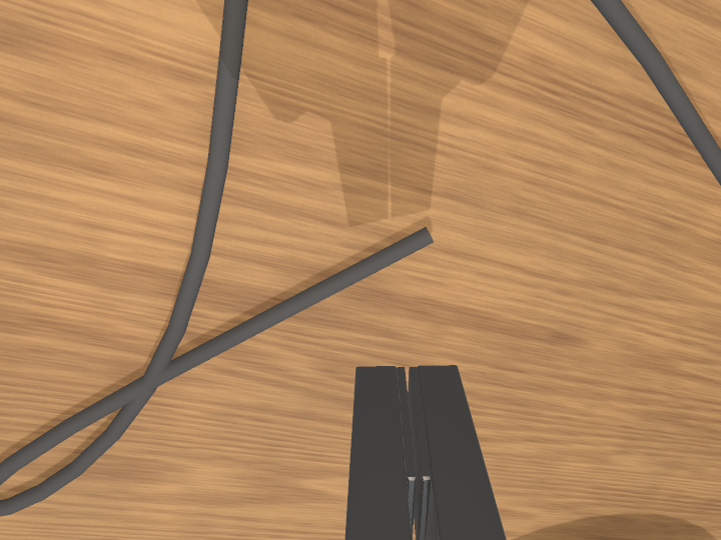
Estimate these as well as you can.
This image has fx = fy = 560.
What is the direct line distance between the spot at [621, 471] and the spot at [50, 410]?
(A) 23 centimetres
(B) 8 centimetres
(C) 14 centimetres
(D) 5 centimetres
A
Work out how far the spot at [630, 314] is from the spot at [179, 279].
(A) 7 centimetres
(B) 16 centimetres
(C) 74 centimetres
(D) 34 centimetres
B
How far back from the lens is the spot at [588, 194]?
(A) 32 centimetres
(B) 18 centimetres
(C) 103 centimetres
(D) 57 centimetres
B
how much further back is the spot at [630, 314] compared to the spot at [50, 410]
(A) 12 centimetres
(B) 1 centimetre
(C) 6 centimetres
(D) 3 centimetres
D
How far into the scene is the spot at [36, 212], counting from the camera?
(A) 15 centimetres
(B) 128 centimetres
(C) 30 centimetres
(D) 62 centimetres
A
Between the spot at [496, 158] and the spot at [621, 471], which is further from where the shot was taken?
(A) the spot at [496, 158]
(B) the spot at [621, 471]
B
